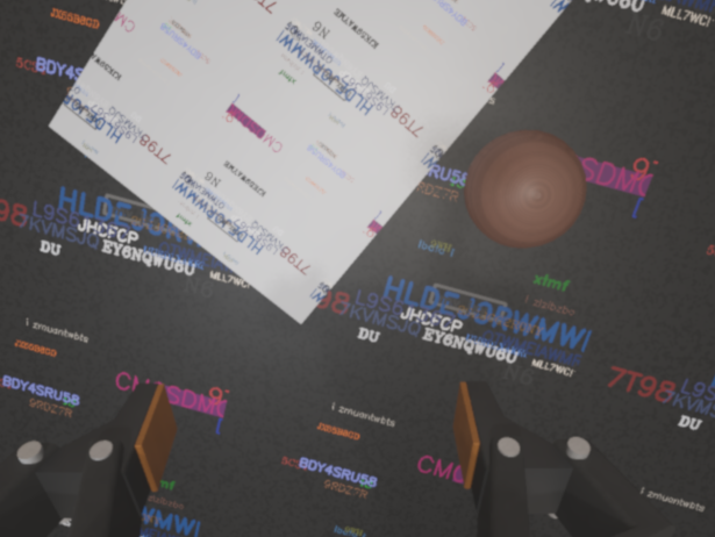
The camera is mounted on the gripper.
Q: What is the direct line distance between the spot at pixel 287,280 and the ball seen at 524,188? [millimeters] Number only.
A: 168
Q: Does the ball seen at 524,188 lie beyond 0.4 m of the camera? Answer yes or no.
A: No
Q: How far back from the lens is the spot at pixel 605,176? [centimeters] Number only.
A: 33.8
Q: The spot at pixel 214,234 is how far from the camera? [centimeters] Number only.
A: 36.5
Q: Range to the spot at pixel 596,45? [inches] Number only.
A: 12.7
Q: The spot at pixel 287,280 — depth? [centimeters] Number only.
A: 36.9
